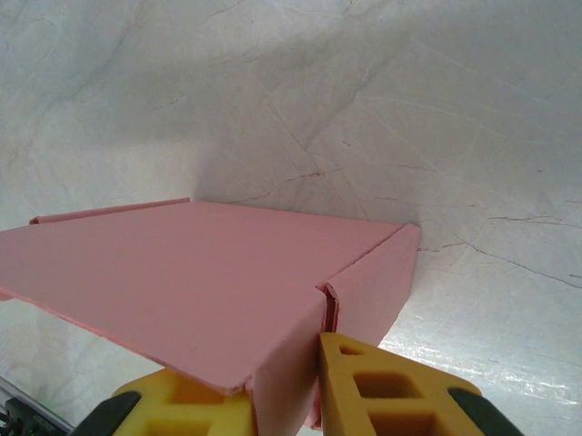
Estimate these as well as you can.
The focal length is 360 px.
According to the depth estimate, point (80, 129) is 0.322 m from the camera.
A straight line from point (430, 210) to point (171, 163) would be 0.183 m long.
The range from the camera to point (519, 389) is 0.159 m.
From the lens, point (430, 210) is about 0.171 m away.
